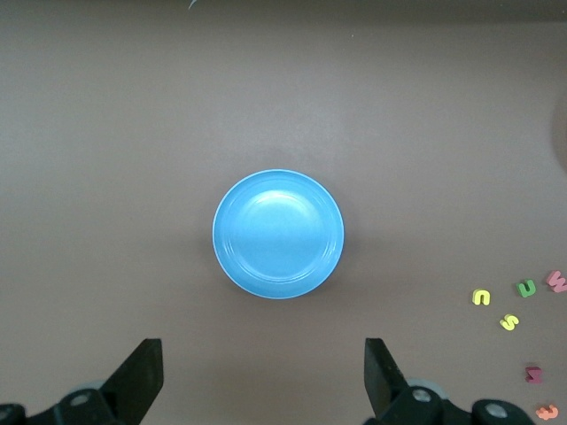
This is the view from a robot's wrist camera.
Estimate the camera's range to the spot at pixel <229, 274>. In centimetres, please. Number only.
52.5
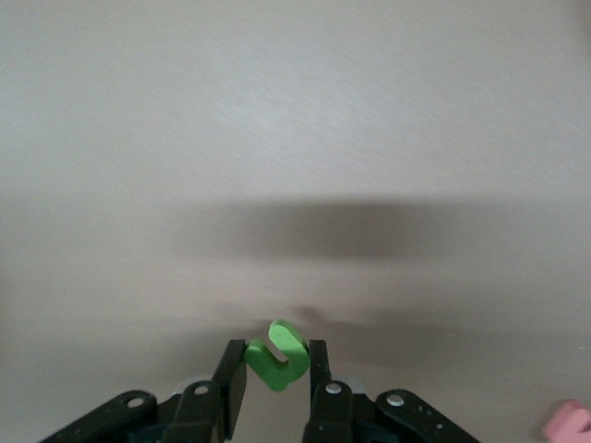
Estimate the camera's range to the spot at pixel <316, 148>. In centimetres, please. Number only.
17.6
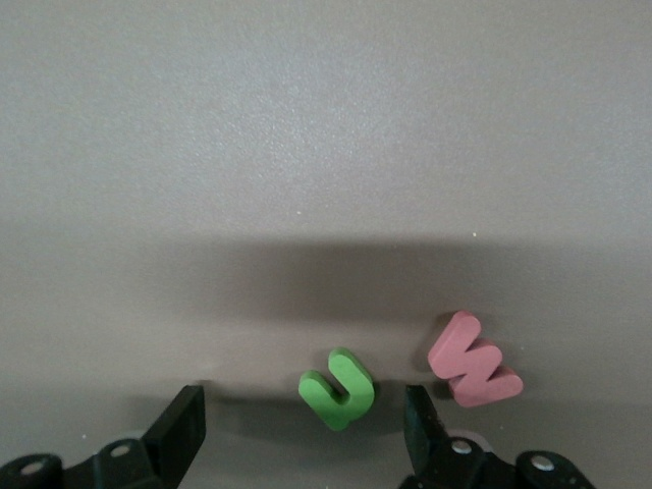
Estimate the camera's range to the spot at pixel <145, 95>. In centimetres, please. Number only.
14.0
